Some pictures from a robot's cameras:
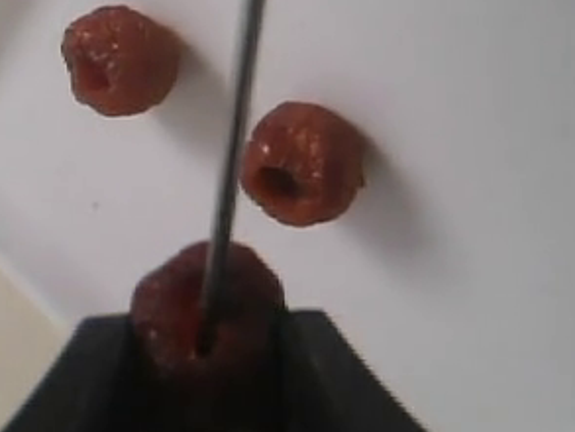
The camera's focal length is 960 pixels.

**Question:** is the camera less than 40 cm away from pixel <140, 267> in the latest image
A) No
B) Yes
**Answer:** B

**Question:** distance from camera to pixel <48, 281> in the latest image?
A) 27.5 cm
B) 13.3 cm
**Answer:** A

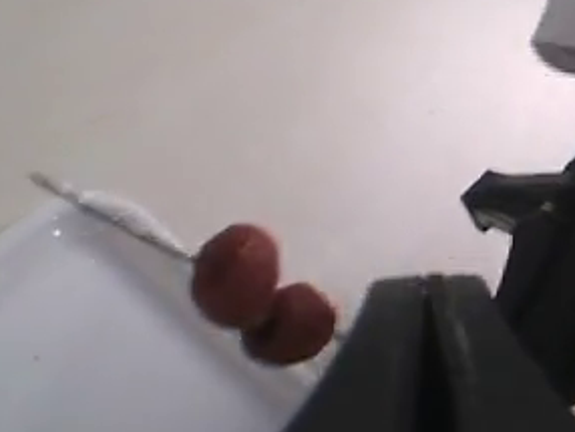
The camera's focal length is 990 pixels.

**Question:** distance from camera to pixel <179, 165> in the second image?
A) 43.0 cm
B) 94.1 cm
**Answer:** A

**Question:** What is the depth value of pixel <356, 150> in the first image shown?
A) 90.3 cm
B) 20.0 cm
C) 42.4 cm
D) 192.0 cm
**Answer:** B

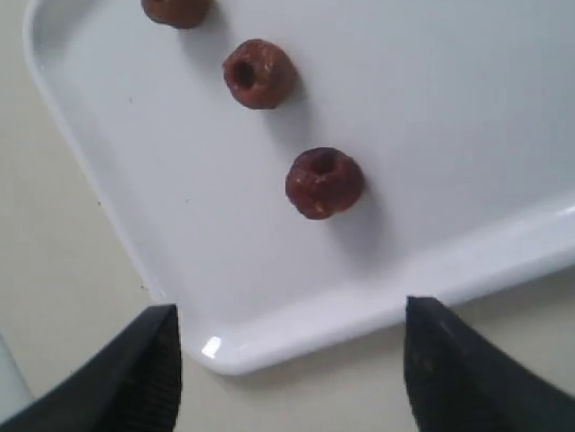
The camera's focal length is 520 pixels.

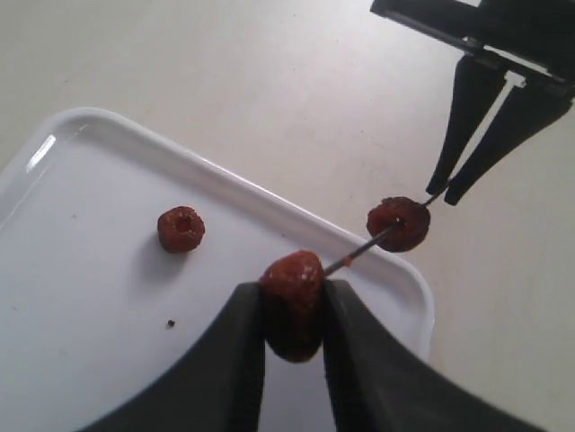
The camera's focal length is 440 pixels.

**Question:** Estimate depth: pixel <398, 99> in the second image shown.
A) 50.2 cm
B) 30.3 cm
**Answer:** A

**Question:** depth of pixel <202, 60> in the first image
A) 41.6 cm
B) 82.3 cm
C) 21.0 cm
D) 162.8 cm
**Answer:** C

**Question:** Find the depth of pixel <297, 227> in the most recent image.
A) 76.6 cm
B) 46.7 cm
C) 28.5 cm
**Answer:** C

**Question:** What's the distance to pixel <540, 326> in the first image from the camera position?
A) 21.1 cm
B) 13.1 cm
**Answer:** A

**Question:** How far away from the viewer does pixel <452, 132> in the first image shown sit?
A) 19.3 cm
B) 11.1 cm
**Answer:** A

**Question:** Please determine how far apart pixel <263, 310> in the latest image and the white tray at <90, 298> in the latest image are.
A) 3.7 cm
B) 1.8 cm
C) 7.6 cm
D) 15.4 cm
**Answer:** D

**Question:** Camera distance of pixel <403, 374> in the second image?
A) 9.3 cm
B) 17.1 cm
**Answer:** A

